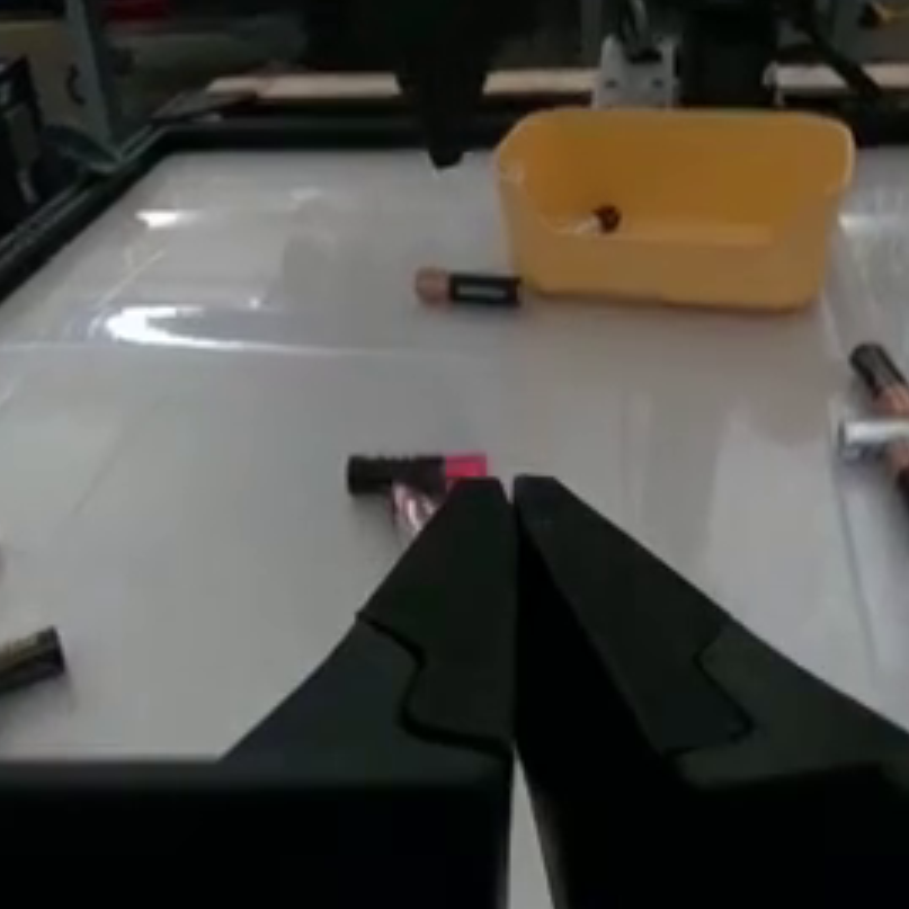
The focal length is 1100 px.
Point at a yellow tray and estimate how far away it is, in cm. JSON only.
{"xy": [718, 180], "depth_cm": 54.1}
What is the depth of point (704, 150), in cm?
53.8
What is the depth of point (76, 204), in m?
0.636
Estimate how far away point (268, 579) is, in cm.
35.2
